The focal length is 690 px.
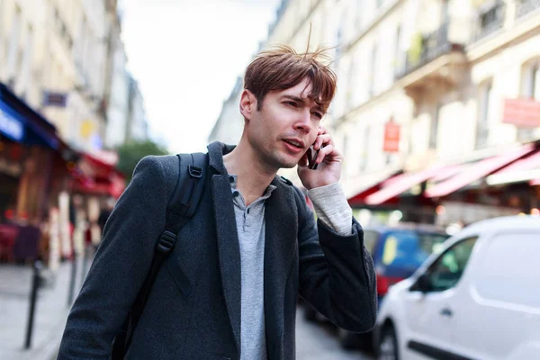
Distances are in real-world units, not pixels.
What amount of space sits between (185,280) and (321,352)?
676cm

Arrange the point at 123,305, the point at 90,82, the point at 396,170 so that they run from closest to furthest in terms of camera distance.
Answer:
the point at 123,305, the point at 396,170, the point at 90,82

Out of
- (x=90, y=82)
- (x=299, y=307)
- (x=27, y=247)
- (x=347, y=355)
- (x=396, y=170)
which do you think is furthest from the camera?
(x=90, y=82)

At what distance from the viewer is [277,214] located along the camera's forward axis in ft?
7.16

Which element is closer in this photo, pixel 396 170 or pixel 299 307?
pixel 299 307

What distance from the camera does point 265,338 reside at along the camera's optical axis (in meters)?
2.08

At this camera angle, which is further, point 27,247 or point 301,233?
point 27,247

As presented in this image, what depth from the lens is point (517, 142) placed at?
49.8 ft

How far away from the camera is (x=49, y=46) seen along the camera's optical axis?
23.2 metres

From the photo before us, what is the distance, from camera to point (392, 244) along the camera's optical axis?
8523mm

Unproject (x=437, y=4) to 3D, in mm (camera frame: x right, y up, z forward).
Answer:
(5140, 5388, 21188)

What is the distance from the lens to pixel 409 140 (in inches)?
880

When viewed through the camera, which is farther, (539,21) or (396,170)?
(396,170)

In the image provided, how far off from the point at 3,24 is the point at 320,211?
1635 centimetres

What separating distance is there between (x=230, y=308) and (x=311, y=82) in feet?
2.36

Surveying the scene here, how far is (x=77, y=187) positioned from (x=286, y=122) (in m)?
27.6

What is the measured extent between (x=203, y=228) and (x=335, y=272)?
448 millimetres

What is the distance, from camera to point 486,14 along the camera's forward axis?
58.4 ft

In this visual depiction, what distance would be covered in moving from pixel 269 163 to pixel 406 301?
15.6 ft

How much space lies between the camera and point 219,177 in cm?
208

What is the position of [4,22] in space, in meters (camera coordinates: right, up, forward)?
(-6.44, 3.81, 16.80)

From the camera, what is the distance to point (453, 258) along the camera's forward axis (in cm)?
599

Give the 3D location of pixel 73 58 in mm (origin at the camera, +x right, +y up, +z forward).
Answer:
(-8487, 5224, 29859)
